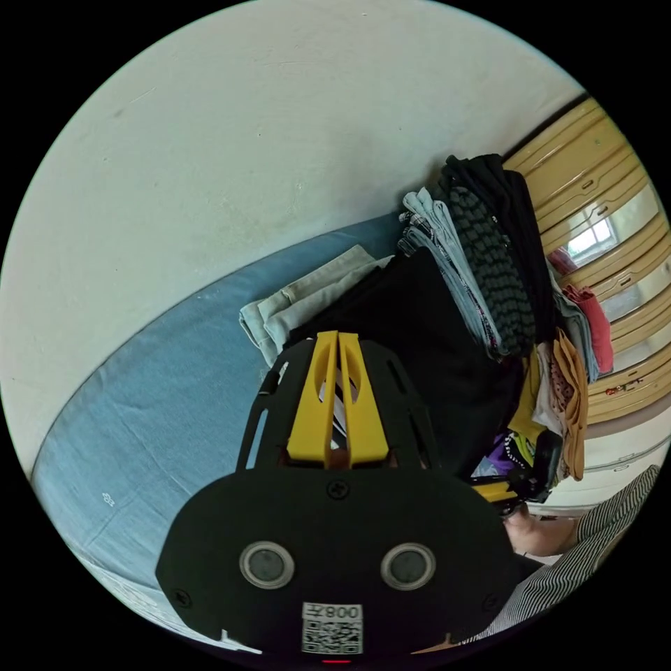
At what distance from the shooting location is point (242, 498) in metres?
0.043

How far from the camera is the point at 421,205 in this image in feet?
1.208

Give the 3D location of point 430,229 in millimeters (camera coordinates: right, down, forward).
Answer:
(210, -261, 381)

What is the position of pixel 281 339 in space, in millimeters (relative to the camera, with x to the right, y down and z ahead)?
(-82, -5, 268)

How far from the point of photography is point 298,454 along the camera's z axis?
0.204ft

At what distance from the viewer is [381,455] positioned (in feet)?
0.205

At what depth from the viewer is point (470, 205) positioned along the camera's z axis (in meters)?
0.289

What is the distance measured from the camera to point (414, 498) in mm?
44

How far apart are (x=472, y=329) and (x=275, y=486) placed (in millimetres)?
549

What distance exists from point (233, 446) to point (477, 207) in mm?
617

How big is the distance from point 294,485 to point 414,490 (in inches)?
1.40

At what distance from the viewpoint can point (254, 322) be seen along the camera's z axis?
0.906 feet

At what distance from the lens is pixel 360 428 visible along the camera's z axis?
71 millimetres

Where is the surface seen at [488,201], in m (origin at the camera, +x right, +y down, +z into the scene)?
(0.303, -0.287, 0.266)

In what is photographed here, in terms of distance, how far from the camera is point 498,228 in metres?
0.287
